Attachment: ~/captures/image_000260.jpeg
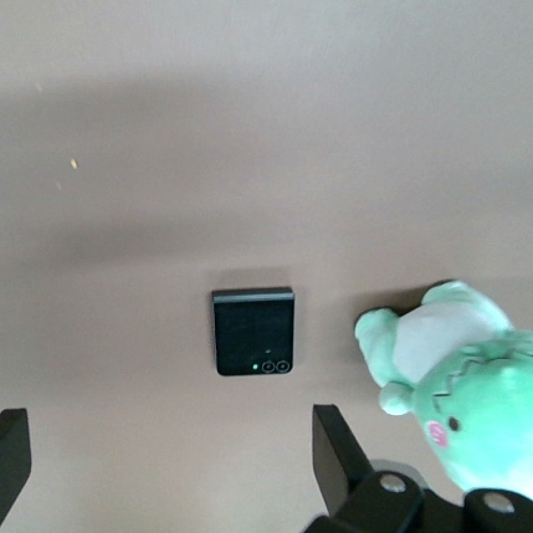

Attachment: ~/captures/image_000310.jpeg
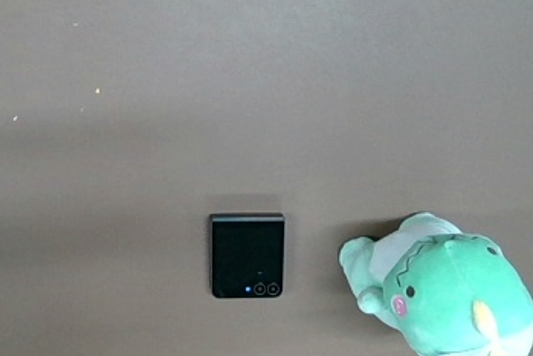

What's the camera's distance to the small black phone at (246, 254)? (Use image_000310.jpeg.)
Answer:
That's 57.4 cm.
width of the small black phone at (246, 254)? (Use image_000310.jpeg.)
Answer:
About 7.0 cm, judging by the image.
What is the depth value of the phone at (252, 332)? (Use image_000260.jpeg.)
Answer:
About 42.5 cm from the camera.
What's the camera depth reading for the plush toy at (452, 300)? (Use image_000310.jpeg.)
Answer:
The plush toy at (452, 300) sits about 41.4 cm away.
